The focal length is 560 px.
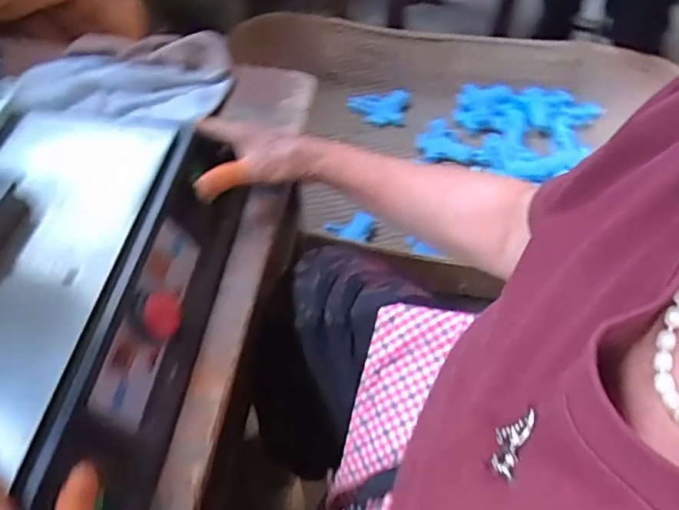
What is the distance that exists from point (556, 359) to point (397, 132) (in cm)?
116.4

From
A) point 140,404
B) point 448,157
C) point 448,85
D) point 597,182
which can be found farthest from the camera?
point 448,85

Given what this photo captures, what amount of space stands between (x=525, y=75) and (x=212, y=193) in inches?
44.40

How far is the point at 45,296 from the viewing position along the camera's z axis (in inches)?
16.13

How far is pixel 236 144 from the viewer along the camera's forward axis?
53.7 centimetres

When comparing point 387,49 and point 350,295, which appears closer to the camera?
point 350,295

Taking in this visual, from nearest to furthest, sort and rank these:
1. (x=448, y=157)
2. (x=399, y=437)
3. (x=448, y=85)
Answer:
(x=399, y=437)
(x=448, y=157)
(x=448, y=85)

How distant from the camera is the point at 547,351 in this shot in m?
0.27

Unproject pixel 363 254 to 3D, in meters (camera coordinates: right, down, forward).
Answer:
(0.026, 0.000, 0.594)

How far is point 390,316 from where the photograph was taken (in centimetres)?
51.5

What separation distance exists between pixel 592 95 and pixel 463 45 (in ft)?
1.12

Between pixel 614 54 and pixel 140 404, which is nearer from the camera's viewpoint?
pixel 140 404

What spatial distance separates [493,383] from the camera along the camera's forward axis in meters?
0.29

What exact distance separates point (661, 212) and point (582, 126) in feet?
4.04

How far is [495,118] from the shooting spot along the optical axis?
4.587 ft

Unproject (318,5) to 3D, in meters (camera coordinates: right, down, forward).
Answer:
(-0.065, -0.768, 1.733)

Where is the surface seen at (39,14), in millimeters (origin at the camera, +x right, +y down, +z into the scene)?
(-433, -347, 812)

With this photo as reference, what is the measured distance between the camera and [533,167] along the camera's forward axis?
128.9cm

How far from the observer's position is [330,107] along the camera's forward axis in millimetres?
1374

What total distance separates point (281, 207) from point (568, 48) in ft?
3.76

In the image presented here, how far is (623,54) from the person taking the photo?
135.8cm

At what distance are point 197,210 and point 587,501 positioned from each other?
416mm
